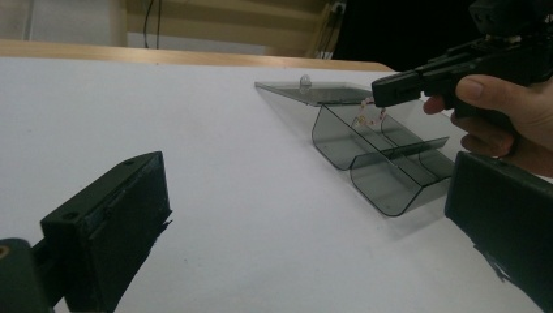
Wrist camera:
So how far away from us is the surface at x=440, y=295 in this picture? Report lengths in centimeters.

19.0 cm

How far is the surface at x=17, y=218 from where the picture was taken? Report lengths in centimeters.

15.6 cm

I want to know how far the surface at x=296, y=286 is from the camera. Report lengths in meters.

0.168 m

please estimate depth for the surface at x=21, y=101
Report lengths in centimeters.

23.3 cm

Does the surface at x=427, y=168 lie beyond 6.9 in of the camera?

yes

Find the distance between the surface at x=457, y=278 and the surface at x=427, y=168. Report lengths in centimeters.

14.4 cm

